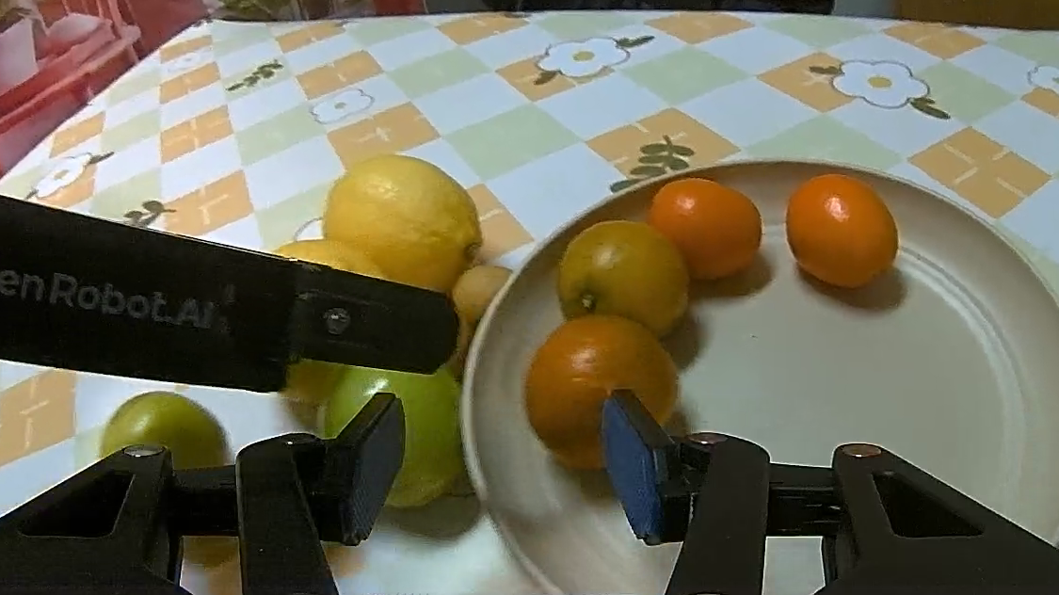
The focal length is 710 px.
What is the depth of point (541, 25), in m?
0.47
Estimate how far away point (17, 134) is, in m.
0.84
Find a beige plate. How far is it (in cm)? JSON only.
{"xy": [951, 363], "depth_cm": 19.6}
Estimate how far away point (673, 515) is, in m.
0.10
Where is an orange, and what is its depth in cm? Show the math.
Position in the image: (590, 359)
Opposite edges: (534, 429), (658, 340)
Span in the image = √((658 − 534)² + (429 − 340)²) = 153 px
True span ≈ 4.2 cm
Distance = focal length × true span ÷ span in the image = 710 × 4.2 ÷ 153 = 19.5 cm
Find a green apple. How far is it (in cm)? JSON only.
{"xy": [433, 440], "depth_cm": 19.1}
